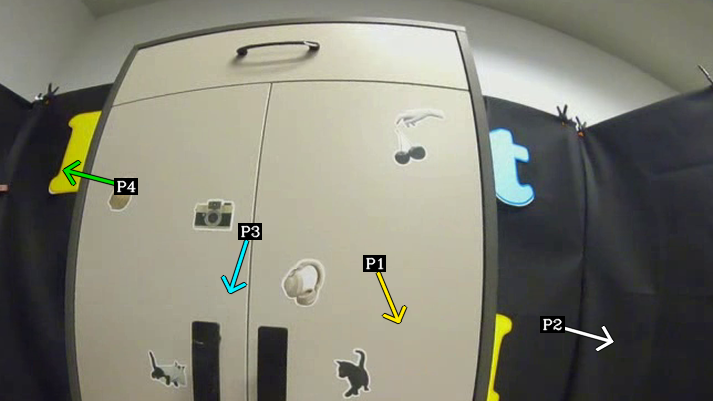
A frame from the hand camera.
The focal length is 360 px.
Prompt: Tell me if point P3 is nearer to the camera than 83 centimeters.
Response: yes

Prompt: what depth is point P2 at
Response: 75.5 centimeters, roughly.

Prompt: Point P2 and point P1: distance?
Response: It comes to 85.2 centimeters.

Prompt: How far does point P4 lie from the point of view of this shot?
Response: About 79.9 centimeters.

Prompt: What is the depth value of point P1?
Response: 35.3 centimeters or so.

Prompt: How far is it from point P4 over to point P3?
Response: The distance is about 87.7 centimeters.

